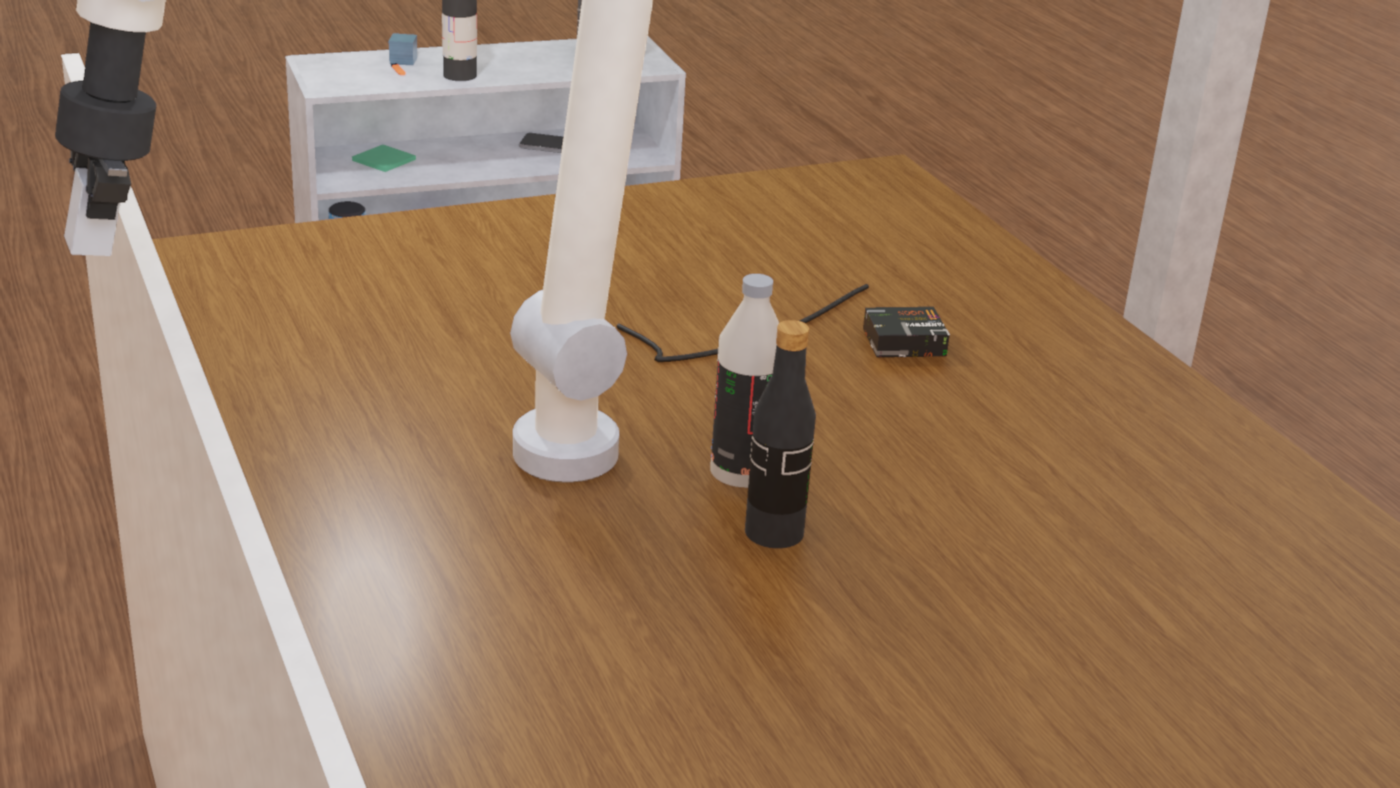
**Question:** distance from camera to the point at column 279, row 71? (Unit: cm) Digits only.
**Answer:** 525

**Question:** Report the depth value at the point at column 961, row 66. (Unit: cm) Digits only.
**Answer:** 565

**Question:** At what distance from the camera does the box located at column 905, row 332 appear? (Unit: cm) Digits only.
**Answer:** 215

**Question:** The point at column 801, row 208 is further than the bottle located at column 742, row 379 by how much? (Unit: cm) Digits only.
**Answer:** 72

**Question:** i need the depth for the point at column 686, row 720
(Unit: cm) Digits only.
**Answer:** 155

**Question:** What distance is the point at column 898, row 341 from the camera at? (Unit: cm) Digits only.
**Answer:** 215

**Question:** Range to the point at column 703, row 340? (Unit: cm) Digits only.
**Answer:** 217

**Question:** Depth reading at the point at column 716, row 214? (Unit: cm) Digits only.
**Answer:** 250

